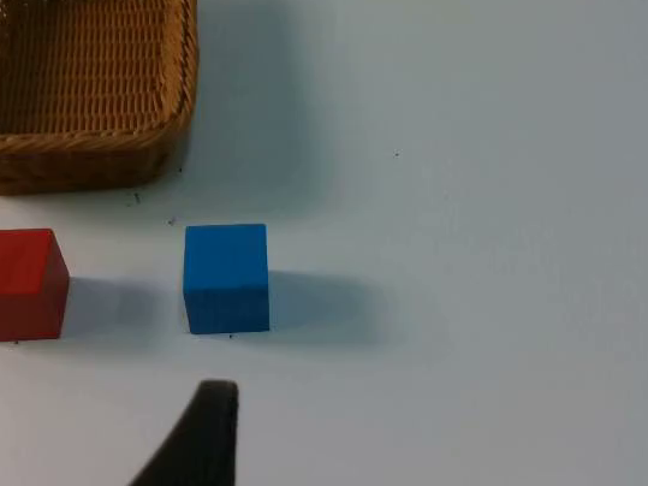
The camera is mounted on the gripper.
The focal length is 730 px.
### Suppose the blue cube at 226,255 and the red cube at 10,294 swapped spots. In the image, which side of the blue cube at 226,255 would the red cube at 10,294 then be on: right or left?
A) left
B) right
B)

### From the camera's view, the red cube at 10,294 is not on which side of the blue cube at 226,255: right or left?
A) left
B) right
B)

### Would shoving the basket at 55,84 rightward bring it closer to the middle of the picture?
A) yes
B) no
A)

